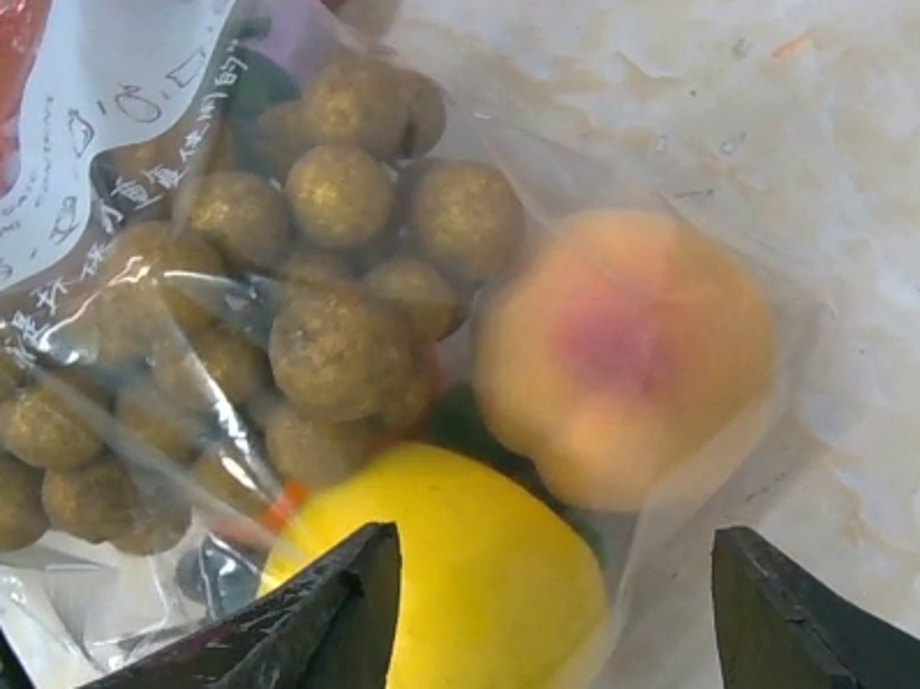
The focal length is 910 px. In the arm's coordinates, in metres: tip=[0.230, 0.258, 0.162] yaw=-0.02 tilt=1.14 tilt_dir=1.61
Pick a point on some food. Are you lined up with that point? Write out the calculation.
Food: at (505, 618)
Going straight down, the gripper lands at: (591, 576)
Offset right in the picture ≈ -0.017 m
Offset up in the picture ≈ -0.010 m
Picture right, in the arm's axes = (cos(yaw), sin(yaw)) = (cos(-0.02), sin(-0.02)) = (1.000, -0.020)
Picture up, in the arm's axes = (-sin(yaw), cos(yaw)) = (0.020, 1.000)
Move = offset right × picture right + offset up × picture up = -0.017 × (1.000, -0.020) + (-0.010) × (0.020, 1.000) = (-0.017, -0.010) m
New position = tip + move = (0.230, 0.258) + (-0.017, -0.010) = (0.213, 0.248) m
Length of the move = √((-0.017)² + (-0.010)²) = 0.01972 m
Lined up (within 0.02 m)? 0.01972 < 0.02, so yes
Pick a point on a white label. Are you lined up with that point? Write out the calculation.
White label: at (130, 40)
Going straight down, the gripper lands at: (591, 576)
Offset right in the picture ≈ -0.095 m
Offset up in the picture ≈ 0.109 m
Picture right, in the arm's axes = (cos(yaw), sin(yaw)) = (cos(-0.02), sin(-0.02)) = (1.000, -0.020)
Picture up, in the arm's axes = (-sin(yaw), cos(yaw)) = (0.020, 1.000)
Move = offset right × picture right + offset up × picture up = -0.095 × (1.000, -0.020) + 0.109 × (0.020, 1.000) = (-0.093, 0.111) m
New position = tip + move = (0.230, 0.258) + (-0.093, 0.111) = (0.137, 0.369) m
Length of the move = √((-0.093)² + 0.111²) = 0.145 m
Lined up (within 0.02 m)? 0.145 ≥ 0.02, so no
